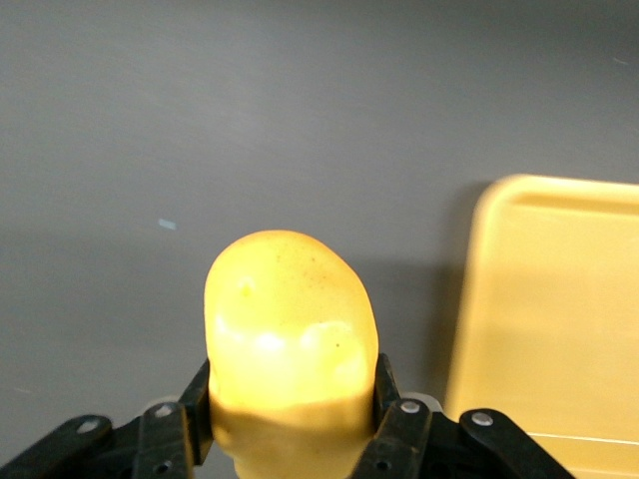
Judge whether the spot at column 622, row 182 lies more than 0.76 m away from the camera. Return a boolean.
False
What is the distance between the potato at column 288, row 309 and the spot at column 366, row 450, measured point to point? Give it in metres. Just the number.
0.049
How far does the potato at column 288, row 309 lie from the point of view of this shot? Give it in metres. Just the number.
0.123
What is the depth value of the spot at column 50, row 317? Give it in metres. Just the number.
0.358
For my depth test, please say which of the spot at column 243, row 356 and the spot at column 150, row 212 is the farther object.
spot at column 150, row 212
What's nearer the camera in this picture, the spot at column 366, row 450 or the spot at column 393, row 337?
spot at column 366, row 450
Tell me the distance from the viewpoint to the spot at column 41, row 157. Give it in metres. Just the number.
0.334
Give me the direct distance from the spot at column 41, row 157 to the spot at column 150, row 212. Give it in metres. Just the number.
0.104
